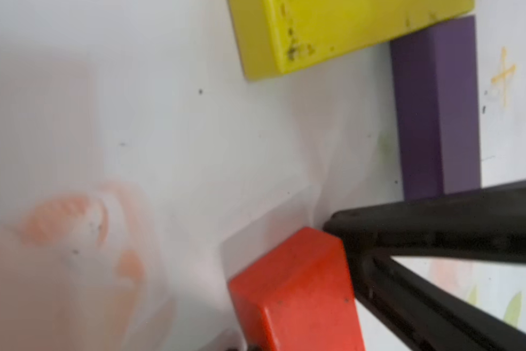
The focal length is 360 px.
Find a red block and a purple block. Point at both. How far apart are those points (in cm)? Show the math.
Red block: at (295, 302), depth: about 9.0 cm
Purple block: at (433, 53), depth: about 11.0 cm
Gap across the image: about 7.9 cm
Depth gap = 11.0 - 9.0 = 2.0 cm
Distance = sqrt(gap across the image^2 + depth gap^2) = sqrt(7.9^2 + 2.0^2) = 8.1 cm
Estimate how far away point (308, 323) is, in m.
0.092
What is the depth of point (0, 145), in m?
0.065
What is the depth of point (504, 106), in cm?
17.6
